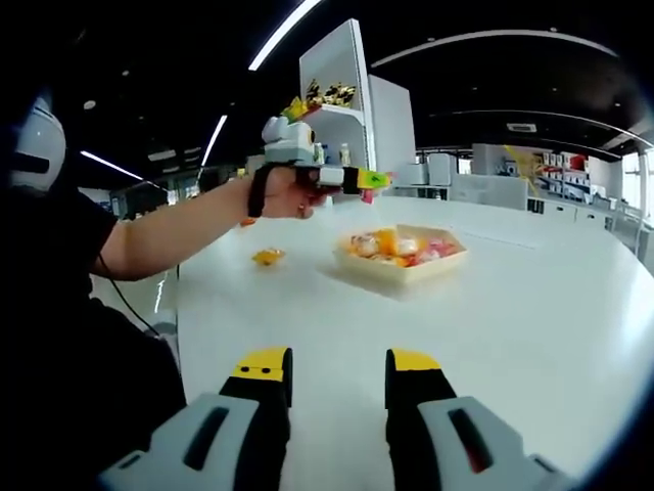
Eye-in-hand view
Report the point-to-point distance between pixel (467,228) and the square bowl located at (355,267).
38.5 centimeters
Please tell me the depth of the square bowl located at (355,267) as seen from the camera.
29.3 centimeters
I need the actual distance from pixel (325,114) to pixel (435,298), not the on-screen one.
109.4 centimeters
